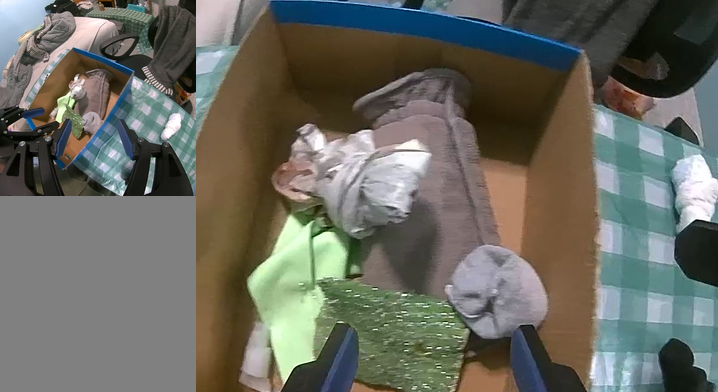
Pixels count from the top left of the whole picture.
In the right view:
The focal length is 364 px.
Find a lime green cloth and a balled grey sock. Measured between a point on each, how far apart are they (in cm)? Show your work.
Lime green cloth: pixel (293, 277), depth ≈ 24.7 cm
Balled grey sock: pixel (497, 291), depth ≈ 20.7 cm
Difference across the image ≈ 13.8 cm
Depth difference = 24.7 − 20.7 = 4.0 cm
Total distance = √(difference across the image² + depth difference²) = √(13.8² + 4.0²) = 14.4 cm
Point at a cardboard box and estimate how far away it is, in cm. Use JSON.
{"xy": [564, 218], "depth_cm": 22.0}
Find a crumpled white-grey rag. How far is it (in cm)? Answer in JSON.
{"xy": [364, 182], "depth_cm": 19.8}
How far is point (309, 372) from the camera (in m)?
0.089
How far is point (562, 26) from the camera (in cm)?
52.6
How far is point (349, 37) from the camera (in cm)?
23.0
